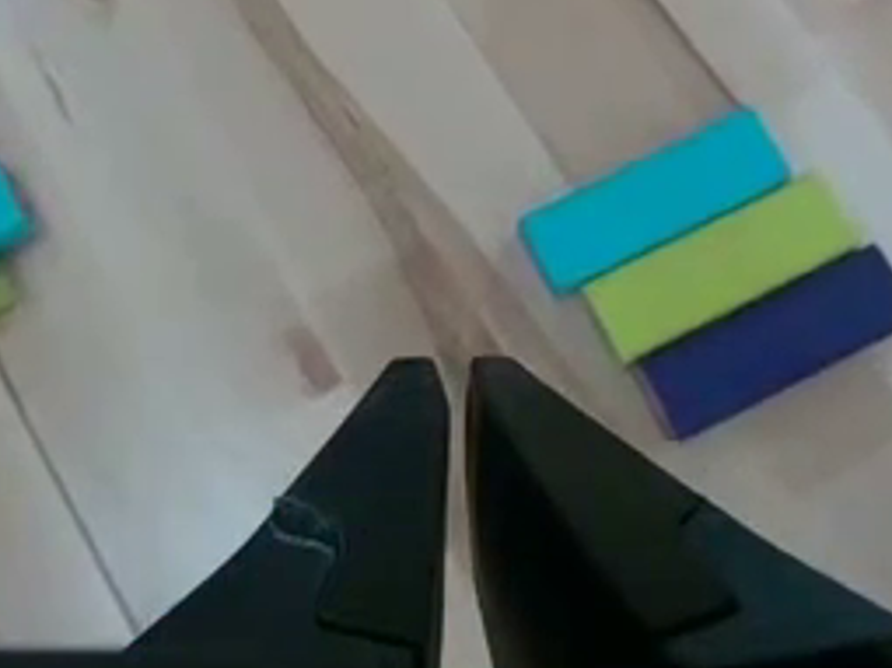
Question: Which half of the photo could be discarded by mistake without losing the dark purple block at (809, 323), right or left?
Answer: left

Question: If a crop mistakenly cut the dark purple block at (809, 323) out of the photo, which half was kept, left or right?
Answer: left

